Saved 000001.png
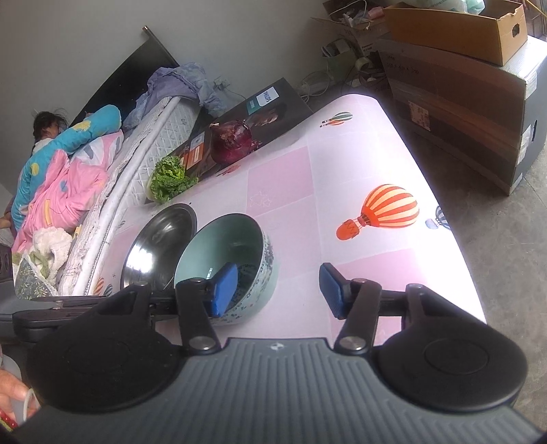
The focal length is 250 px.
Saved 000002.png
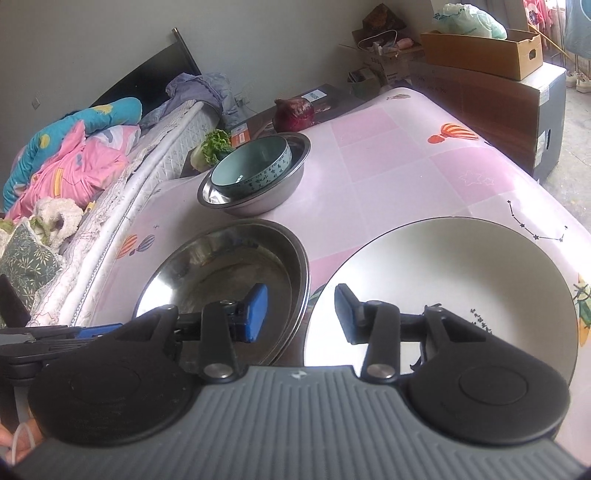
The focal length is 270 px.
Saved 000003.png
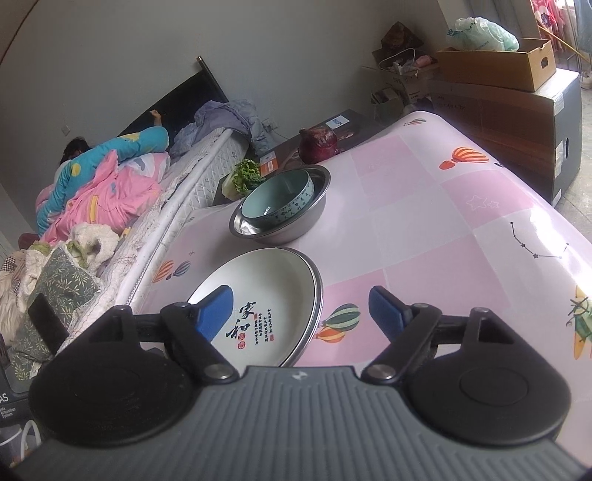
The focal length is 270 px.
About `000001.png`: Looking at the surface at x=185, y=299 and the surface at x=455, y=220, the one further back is the surface at x=455, y=220.
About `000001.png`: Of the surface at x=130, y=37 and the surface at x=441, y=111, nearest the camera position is the surface at x=441, y=111.
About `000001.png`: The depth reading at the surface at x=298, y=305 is 0.224 m.
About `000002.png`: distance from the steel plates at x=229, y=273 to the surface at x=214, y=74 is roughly 1.580 m
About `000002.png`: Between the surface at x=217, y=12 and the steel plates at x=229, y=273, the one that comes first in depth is the steel plates at x=229, y=273.
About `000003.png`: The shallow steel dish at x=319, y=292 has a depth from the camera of 0.247 m.
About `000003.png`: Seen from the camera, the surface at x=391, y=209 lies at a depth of 0.340 m.
